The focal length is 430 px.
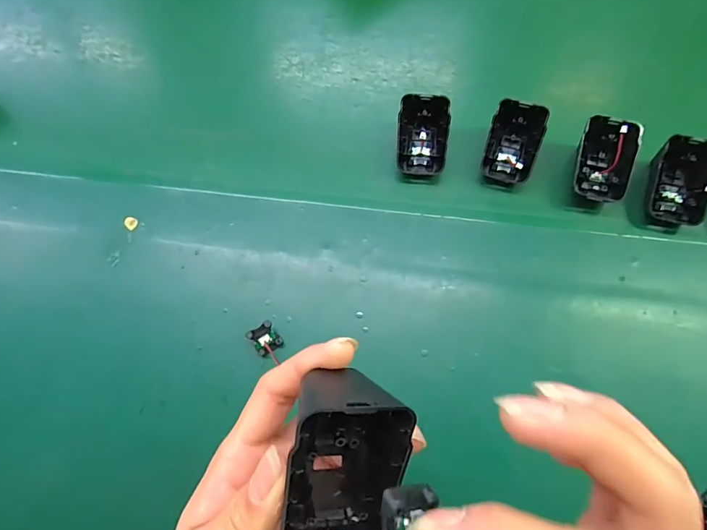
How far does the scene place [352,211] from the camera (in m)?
0.369

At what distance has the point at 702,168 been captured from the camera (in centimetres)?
34.5

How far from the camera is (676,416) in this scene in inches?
12.27

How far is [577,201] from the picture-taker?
37.1cm

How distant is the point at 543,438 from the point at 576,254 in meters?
0.267

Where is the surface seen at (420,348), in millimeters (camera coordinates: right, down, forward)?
(52, 65, 331)

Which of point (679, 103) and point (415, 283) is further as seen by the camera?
point (679, 103)

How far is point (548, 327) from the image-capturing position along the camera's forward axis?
32.8cm

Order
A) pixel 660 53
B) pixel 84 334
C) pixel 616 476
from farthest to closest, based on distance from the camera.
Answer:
pixel 660 53 > pixel 84 334 > pixel 616 476

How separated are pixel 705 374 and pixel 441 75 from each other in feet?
1.122

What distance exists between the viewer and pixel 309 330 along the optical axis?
1.123 ft

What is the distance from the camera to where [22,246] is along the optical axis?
37.4cm

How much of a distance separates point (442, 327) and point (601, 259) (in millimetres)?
145

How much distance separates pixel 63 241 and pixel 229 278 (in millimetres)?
154

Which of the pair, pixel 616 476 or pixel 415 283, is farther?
pixel 415 283

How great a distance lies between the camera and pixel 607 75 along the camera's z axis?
83.7 centimetres

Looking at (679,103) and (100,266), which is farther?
(679,103)

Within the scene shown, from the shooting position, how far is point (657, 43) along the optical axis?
2.514 feet

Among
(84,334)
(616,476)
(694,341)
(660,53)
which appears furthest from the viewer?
(660,53)

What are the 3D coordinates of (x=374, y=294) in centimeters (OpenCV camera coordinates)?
(1.7, 2.4, 34.5)

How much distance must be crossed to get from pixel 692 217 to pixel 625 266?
7.2 cm

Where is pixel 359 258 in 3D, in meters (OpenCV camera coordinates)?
(0.005, -0.006, 0.357)

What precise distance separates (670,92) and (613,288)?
0.717 metres
